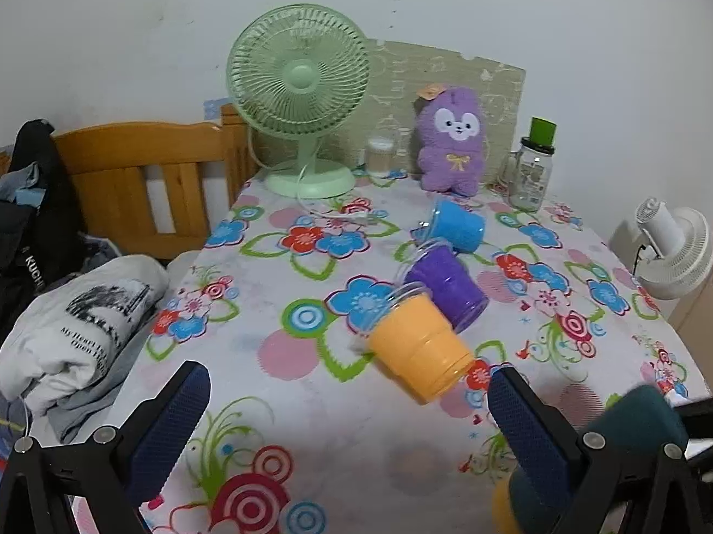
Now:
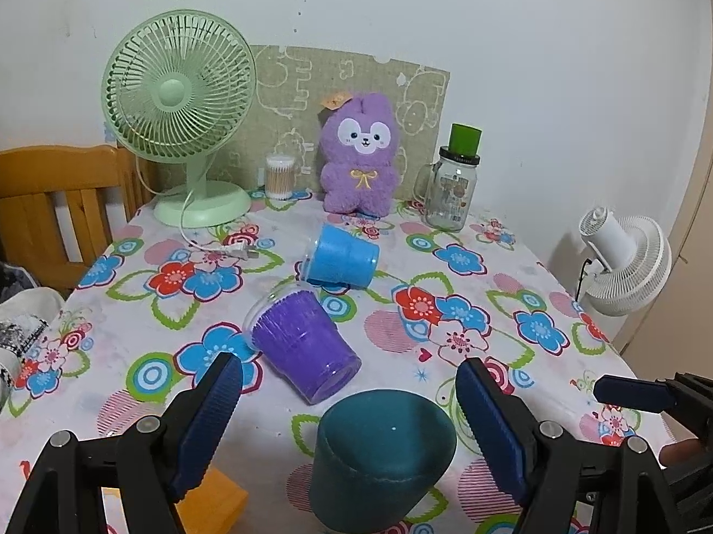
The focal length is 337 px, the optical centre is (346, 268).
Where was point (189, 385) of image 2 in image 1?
[346, 323]
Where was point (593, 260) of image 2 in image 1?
[647, 246]
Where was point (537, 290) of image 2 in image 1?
[602, 265]
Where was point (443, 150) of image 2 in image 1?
[524, 140]
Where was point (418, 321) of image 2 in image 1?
[516, 281]
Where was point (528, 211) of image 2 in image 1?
[591, 198]
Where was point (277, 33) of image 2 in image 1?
[375, 28]
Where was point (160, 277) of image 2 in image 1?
[291, 238]
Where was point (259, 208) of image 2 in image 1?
[364, 184]
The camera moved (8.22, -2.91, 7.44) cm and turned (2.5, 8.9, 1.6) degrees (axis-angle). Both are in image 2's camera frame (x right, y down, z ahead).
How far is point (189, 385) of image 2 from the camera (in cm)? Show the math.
Same point in image 1: (346, 323)
Lens distortion: too large to triangulate
Depth by eye ≈ 25.2 cm
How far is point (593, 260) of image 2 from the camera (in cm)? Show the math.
Same point in image 1: (647, 246)
Lens distortion: too large to triangulate
Depth by eye ≈ 67.3 cm
